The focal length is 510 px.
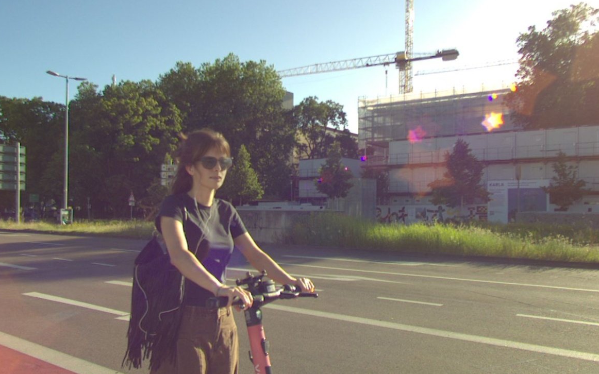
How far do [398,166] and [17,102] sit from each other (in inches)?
2163

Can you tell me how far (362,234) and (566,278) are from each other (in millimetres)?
6075

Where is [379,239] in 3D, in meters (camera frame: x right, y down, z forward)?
(2.19, 1.42, 14.48)

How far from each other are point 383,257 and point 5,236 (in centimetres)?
2034

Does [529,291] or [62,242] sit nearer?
[529,291]

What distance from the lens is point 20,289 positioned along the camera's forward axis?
8.83m

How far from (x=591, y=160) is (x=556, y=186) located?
320 cm

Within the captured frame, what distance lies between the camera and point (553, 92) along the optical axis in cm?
5525

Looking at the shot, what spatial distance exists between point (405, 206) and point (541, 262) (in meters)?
42.4

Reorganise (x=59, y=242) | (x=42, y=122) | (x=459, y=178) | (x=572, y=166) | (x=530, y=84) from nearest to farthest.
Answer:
(x=59, y=242), (x=459, y=178), (x=572, y=166), (x=530, y=84), (x=42, y=122)

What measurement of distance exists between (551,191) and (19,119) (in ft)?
222

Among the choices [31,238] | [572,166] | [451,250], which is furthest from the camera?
[572,166]

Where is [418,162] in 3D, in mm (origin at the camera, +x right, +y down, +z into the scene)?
(11946, -2380, 53137)

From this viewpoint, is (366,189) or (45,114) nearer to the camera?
(366,189)

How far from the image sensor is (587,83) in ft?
168

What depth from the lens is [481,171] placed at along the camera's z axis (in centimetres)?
3056

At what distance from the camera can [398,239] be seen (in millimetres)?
14055

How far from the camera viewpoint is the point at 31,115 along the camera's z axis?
7381 cm

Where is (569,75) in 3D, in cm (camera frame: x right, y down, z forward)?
(2668, -1066, 5314)

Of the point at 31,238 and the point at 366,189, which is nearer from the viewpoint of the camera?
the point at 31,238

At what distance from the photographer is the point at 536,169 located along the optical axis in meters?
46.9

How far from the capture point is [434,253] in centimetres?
1333

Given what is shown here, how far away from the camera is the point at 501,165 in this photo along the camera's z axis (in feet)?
160
